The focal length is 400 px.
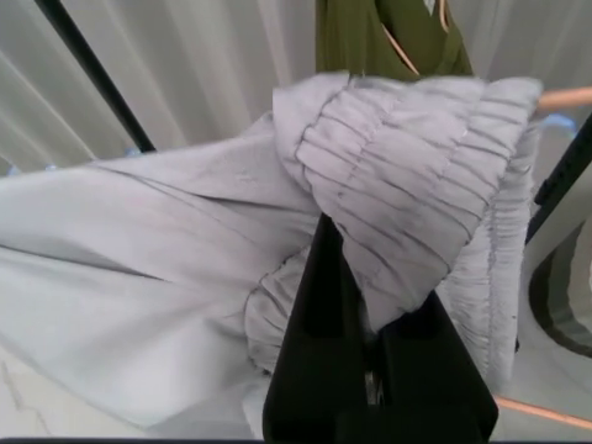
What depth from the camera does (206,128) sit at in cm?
152.6

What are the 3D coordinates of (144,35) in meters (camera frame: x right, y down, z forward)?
(-0.430, -0.534, 1.162)

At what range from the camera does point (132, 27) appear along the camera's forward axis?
3.706 feet

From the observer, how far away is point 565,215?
131.1cm

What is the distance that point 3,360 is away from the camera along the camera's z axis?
1318 millimetres

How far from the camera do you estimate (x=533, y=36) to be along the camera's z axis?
116.8 cm

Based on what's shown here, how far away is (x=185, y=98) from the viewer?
4.532 feet

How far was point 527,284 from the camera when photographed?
1.165 m

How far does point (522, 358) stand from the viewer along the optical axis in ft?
3.566

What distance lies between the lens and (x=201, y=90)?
1401 mm

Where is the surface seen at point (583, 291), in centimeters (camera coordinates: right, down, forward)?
(58.0, 14.1, 76.3)

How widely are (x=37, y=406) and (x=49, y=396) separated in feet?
0.137

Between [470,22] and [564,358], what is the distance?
99.6 cm

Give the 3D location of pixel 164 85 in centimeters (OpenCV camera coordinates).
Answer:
(-41.8, -43.6, 130.3)

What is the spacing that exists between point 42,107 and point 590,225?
1.664 metres

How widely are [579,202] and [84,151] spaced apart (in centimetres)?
184.5

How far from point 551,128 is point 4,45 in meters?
1.862

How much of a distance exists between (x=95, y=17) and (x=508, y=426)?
5.180 feet

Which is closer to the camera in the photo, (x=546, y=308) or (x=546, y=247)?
(x=546, y=308)

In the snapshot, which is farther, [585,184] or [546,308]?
[585,184]

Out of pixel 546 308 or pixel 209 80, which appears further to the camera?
pixel 209 80
